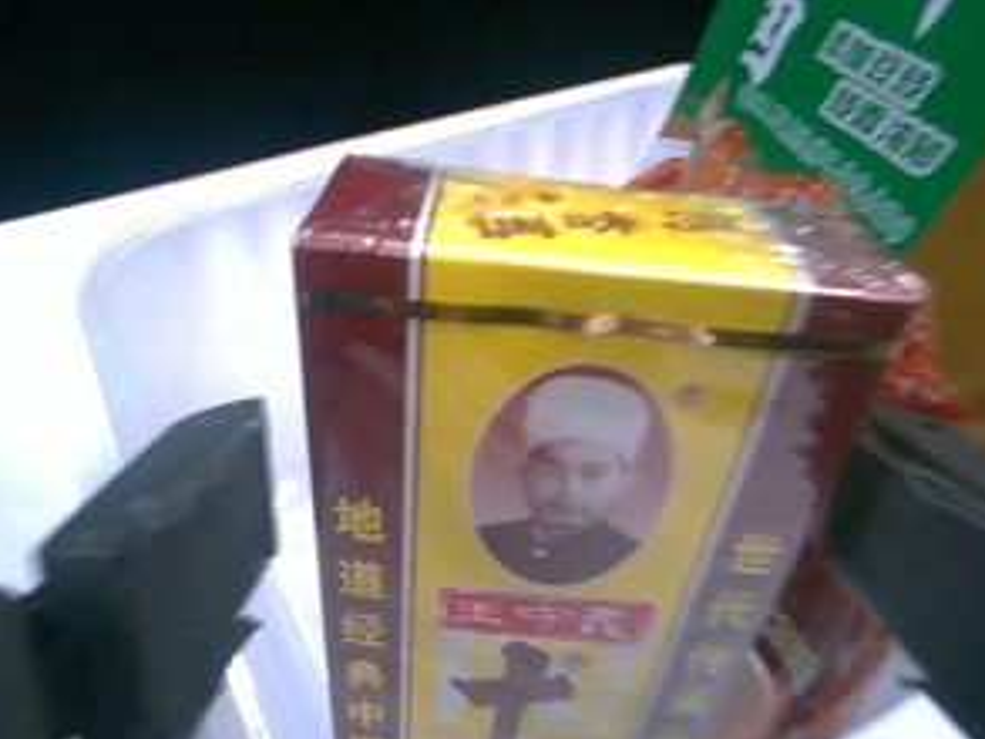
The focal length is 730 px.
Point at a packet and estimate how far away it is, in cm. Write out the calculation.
Pixel: (600, 354)
Endpoints: (314, 478), (828, 485)
Span in the image = sqrt((828 - 314)^2 + (485 - 478)^2) = 514 px
Actual span: about 5.5 cm
Depth = focal length * actual span / span in the image = 730 * 5.5 / 514 = 7.8 cm
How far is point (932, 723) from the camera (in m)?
0.174
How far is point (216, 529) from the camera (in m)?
0.077
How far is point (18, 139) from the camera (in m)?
0.964
